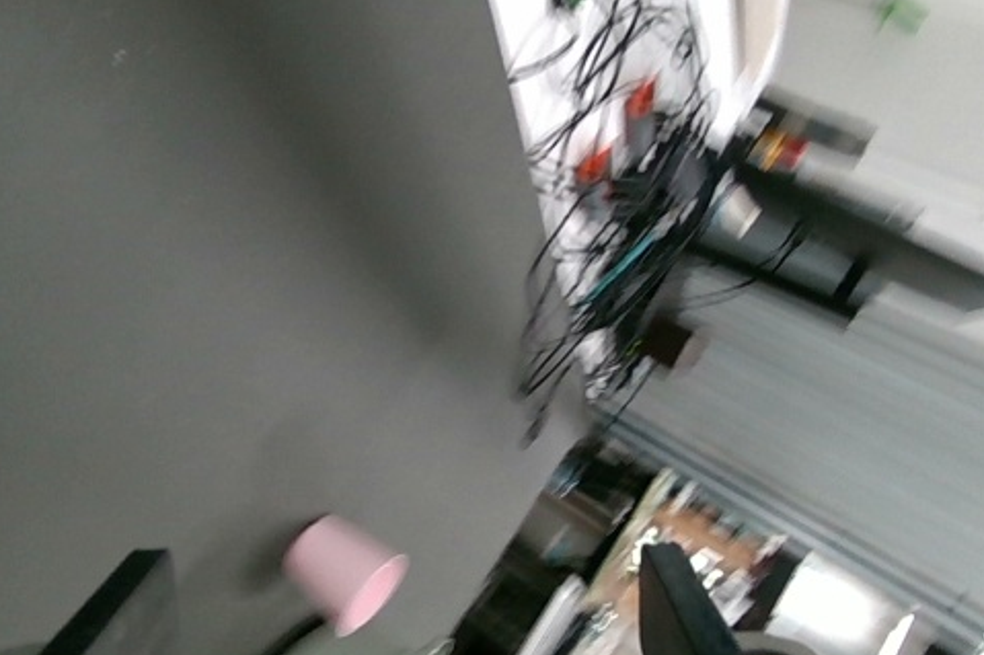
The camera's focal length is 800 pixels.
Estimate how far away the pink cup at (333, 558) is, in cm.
72.7
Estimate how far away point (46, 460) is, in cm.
44.0
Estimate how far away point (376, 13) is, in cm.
49.9
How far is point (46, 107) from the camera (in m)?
0.349
